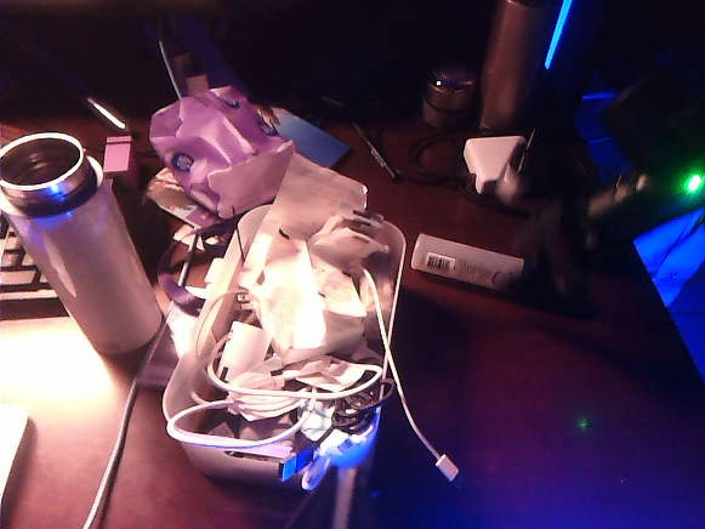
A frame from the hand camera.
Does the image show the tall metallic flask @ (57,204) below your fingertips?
No
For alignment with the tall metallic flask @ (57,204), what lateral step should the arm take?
Left: 8.5 in
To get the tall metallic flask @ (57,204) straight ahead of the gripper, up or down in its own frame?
Down
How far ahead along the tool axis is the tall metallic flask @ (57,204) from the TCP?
10.5 in
